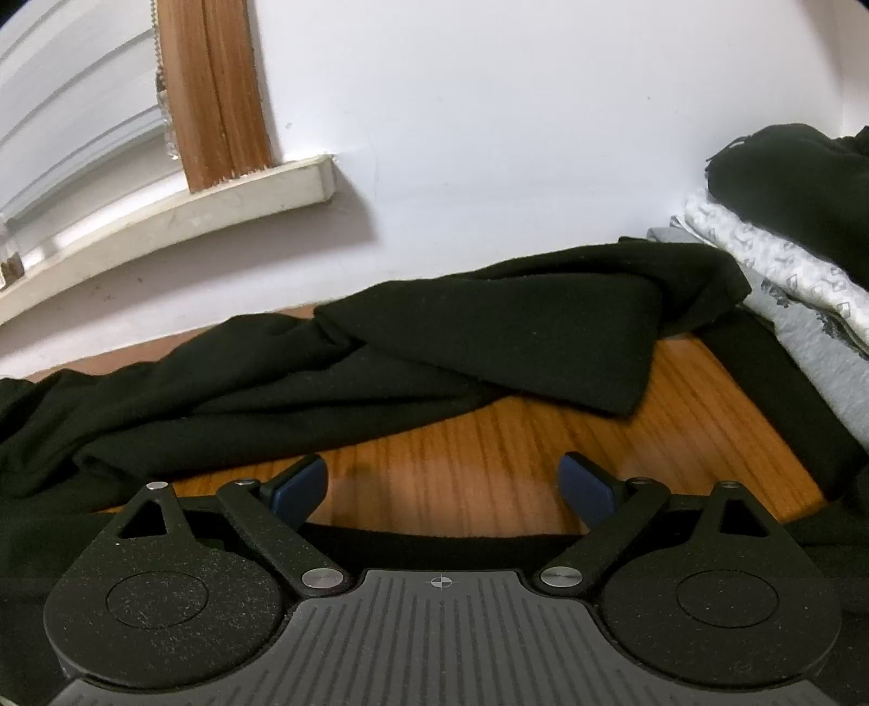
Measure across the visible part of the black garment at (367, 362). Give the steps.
Real size ≈ 7.5 cm
Opposite edges: (355, 295), (380, 435)
Size in pixels = sqrt((380 - 355)^2 + (435 - 295)^2) = 142 px
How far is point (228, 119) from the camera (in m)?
0.240
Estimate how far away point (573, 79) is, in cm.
26.6
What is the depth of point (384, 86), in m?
0.257
